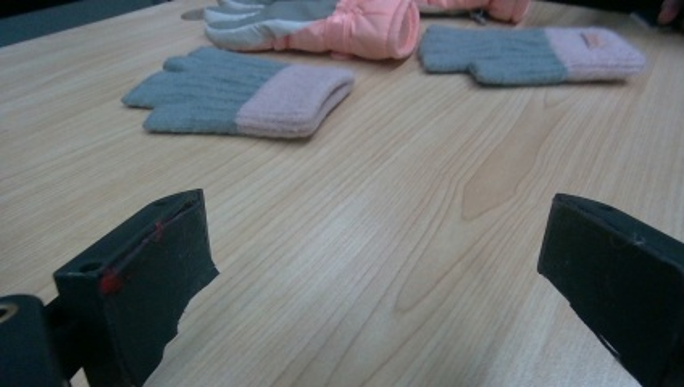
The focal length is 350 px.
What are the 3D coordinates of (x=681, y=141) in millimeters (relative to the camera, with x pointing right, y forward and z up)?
(201, 206, 31)

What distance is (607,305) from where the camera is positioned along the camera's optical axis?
72 millimetres

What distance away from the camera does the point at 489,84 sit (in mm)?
264

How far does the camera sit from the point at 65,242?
0.531ft

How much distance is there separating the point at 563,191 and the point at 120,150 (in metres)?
0.255

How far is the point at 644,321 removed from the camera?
0.211 feet

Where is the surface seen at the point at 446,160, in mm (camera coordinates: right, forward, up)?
(59, 199, 19)

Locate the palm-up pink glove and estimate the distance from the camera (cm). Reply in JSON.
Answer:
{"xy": [321, 24], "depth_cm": 28.4}

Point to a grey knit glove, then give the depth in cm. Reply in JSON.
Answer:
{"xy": [241, 100], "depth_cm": 23.3}

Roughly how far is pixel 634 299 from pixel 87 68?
398mm

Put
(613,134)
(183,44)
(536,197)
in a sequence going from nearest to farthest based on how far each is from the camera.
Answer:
(536,197)
(613,134)
(183,44)

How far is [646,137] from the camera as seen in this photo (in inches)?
8.26

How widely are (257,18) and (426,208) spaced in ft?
0.788

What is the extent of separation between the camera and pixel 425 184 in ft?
0.605

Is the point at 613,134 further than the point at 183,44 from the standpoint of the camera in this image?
No

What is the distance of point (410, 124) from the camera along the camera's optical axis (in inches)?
8.93

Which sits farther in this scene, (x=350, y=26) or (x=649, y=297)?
(x=350, y=26)

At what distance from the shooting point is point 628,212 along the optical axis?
166mm

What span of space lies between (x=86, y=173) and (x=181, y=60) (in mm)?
127
